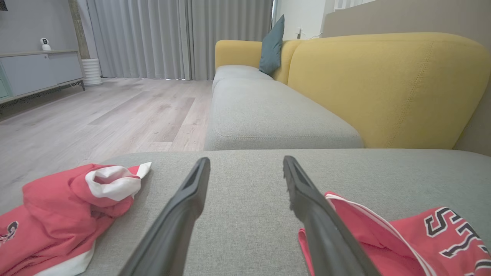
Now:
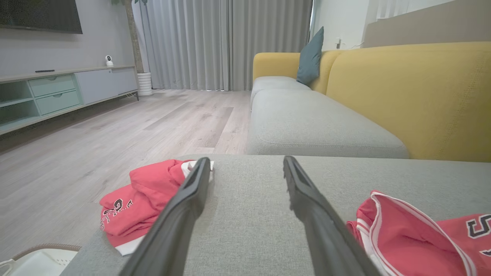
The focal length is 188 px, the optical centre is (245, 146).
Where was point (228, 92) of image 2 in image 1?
[189, 82]
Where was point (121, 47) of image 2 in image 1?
[60, 29]
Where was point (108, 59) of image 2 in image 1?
[44, 42]
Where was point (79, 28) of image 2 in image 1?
[3, 5]
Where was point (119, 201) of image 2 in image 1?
[13, 225]
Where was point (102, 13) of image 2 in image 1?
out of view
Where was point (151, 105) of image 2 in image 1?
[99, 96]
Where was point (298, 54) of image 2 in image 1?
[260, 43]
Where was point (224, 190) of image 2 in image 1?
[160, 199]
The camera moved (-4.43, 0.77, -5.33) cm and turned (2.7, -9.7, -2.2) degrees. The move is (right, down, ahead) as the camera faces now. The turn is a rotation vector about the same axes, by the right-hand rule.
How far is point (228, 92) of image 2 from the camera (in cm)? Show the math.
Match in image 1: (189, 82)
Lens distortion: small
Corrected for the turn = (189, 82) rotated by (-2.7, 9.7, 2.2) degrees = (225, 92)
Disparity in x = 225 - 228 = -3 px, too small to triangulate
Depth ~ 345.1 cm
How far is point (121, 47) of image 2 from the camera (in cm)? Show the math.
Match in image 1: (60, 29)
Lens distortion: too large to triangulate
Depth ~ 281.0 cm
